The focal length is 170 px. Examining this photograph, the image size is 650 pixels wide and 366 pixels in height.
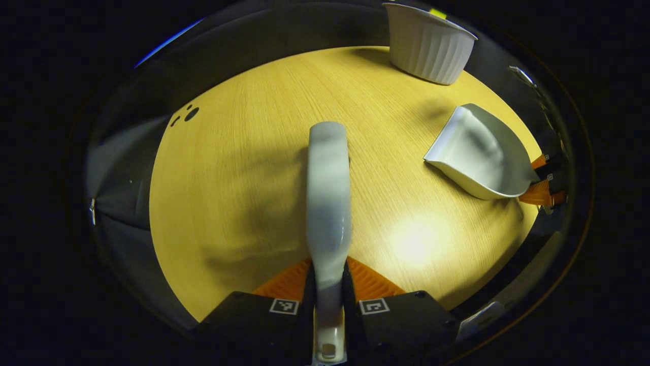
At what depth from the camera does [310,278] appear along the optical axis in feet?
0.34

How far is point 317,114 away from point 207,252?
29.5 cm

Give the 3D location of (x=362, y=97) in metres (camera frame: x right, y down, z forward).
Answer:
(0.065, -0.170, 0.233)

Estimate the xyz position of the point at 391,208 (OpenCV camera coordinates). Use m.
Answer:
(0.079, 0.029, 0.179)

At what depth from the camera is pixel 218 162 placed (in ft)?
0.73

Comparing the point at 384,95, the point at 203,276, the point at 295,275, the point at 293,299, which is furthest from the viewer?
the point at 384,95

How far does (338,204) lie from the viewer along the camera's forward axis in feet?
0.37

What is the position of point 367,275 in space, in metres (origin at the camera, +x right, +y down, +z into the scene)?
(0.033, 0.077, 0.103)

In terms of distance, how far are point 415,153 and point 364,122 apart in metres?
0.09

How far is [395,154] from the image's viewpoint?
0.20 m

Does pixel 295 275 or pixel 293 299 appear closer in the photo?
pixel 293 299

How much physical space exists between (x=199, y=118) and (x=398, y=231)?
46.5 cm

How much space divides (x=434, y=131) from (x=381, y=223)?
0.19 m

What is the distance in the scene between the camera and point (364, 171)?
0.642ft

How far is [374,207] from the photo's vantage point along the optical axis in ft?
0.59

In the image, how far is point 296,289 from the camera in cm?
8.8

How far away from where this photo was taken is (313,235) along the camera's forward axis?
10.8 centimetres

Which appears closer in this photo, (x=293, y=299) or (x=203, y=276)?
(x=293, y=299)

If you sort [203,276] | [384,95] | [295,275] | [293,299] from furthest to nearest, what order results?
[384,95] > [203,276] > [295,275] > [293,299]

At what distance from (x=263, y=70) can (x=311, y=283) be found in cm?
48.5

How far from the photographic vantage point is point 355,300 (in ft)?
0.24

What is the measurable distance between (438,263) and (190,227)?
37.3cm

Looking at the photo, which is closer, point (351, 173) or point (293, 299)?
point (293, 299)
